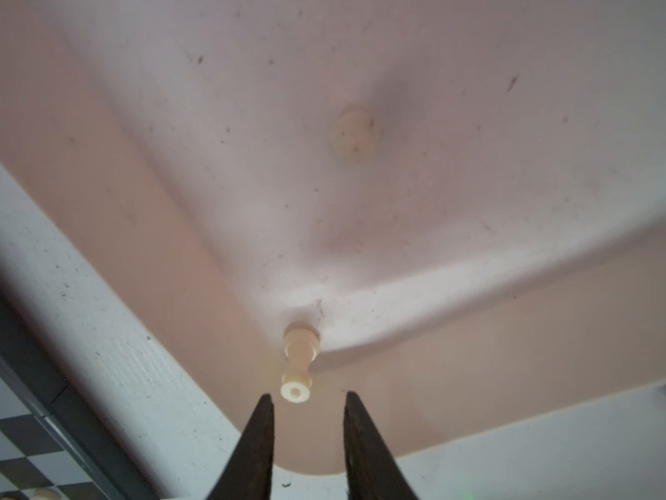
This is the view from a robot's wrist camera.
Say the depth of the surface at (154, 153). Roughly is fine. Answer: Roughly 10 centimeters from the viewpoint.
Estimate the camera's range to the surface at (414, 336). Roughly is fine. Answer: Around 14 centimeters.
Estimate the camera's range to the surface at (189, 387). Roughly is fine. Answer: Around 15 centimeters.
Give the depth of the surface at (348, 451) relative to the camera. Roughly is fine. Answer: The depth is 8 centimeters.
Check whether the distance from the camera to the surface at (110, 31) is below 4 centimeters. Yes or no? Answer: no
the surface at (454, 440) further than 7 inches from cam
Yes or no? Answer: no
